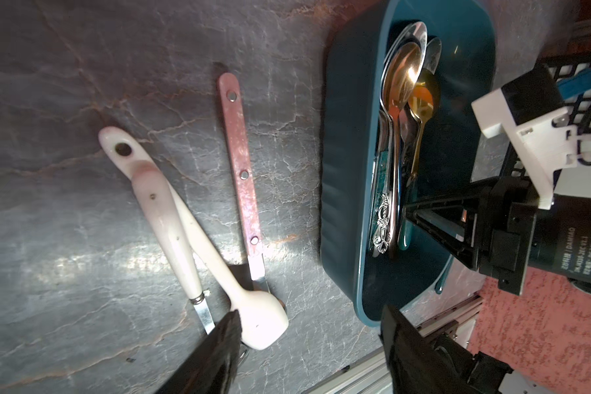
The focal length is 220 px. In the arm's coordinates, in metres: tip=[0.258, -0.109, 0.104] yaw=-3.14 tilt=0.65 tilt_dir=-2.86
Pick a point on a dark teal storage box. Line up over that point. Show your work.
Dark teal storage box: at (348, 170)
Spot straight below the gripper: (245, 241)
Offset right in the picture ≈ 0.063 m
Offset up in the picture ≈ 0.047 m
Picture right, in the arm's axes = (cos(yaw), sin(yaw)) = (cos(-3.14), sin(-3.14)) = (-1.000, -0.002)
Picture up, in the arm's axes = (-sin(yaw), cos(yaw)) = (0.002, -1.000)
Move = offset right × picture right + offset up × picture up = 0.063 × (-1.000, -0.002) + 0.047 × (0.002, -1.000) = (-0.063, -0.047) m
New position = tip + move = (0.258, -0.109) + (-0.063, -0.047) = (0.195, -0.156) m
Distance to move = √((-0.063)² + (-0.047)²) = 0.079 m
Already lined up (within 0.02 m)? 0.079 ≥ 0.02, so no
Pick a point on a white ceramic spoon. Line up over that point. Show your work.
White ceramic spoon: at (263, 324)
Spot straight below the gripper: (245, 241)
Offset right in the picture ≈ 0.002 m
Offset up in the picture ≈ -0.059 m
Picture right, in the arm's axes = (cos(yaw), sin(yaw)) = (cos(-3.14), sin(-3.14)) = (-1.000, -0.002)
Picture up, in the arm's axes = (-sin(yaw), cos(yaw)) = (0.002, -1.000)
Move = offset right × picture right + offset up × picture up = 0.002 × (-1.000, -0.002) + (-0.059) × (0.002, -1.000) = (-0.002, 0.059) m
New position = tip + move = (0.258, -0.109) + (-0.002, 0.059) = (0.256, -0.050) m
Distance to move = √((-0.002)² + 0.059²) = 0.059 m
Already lined up (within 0.02 m)? 0.059 ≥ 0.02, so no
